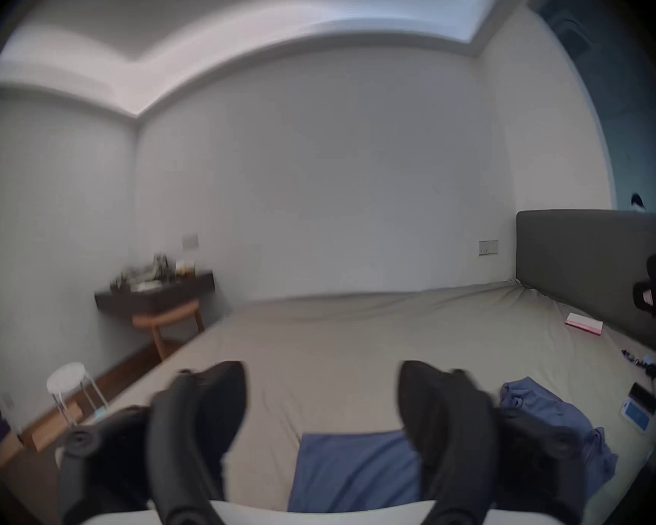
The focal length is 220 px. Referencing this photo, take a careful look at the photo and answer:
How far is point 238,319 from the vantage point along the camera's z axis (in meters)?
1.153

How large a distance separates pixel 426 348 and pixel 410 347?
5.8 centimetres

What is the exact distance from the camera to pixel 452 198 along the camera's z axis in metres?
1.218

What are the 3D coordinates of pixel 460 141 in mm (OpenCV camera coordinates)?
(903, -828, 1142)

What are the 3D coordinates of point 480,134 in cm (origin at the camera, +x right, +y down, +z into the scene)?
(109.2, -91.5, 110.4)

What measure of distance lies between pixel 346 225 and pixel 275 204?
1.595 feet

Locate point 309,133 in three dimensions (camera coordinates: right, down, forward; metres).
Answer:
(-0.115, -0.850, 1.255)

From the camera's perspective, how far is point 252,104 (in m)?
1.250

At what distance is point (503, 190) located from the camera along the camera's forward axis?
1.148 m

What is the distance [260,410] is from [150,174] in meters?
2.127

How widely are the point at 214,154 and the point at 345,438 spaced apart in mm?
1791

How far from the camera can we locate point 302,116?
4.062 feet

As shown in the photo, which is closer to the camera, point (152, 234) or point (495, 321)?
point (495, 321)

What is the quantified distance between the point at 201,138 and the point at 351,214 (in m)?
1.339

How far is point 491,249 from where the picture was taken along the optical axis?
4.024 ft

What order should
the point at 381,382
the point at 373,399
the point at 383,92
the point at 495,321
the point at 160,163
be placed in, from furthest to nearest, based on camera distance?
the point at 160,163 → the point at 383,92 → the point at 495,321 → the point at 381,382 → the point at 373,399

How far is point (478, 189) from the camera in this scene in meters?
1.180

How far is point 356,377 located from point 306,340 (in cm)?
32.5

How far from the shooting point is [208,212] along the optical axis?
1420 mm

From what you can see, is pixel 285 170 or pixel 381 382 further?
pixel 285 170

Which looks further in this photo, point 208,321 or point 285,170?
point 208,321

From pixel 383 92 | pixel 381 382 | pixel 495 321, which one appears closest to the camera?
pixel 381 382

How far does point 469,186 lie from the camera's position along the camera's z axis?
46.71 inches
